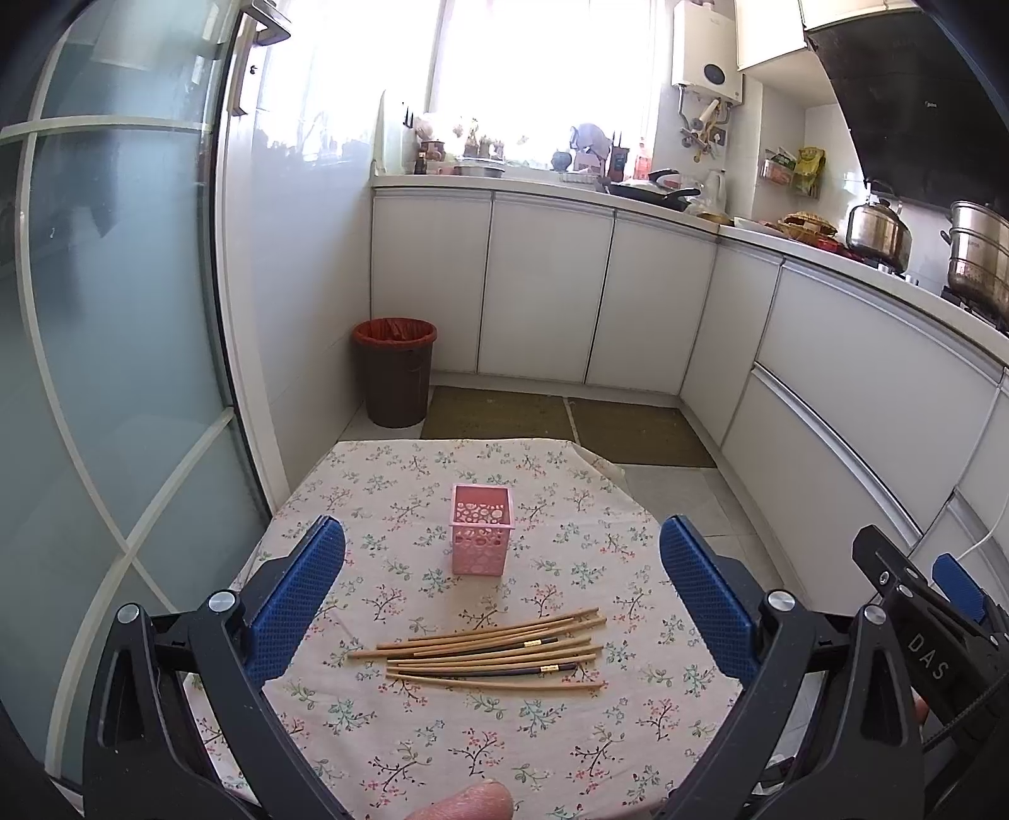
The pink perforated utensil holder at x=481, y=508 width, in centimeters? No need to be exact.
7 cm
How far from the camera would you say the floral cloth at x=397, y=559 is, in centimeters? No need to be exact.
50 cm
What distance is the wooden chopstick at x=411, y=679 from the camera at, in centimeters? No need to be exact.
35 cm
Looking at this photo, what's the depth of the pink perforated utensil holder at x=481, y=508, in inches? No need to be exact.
20 in
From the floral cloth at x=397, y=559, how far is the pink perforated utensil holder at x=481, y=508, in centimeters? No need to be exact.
14 cm
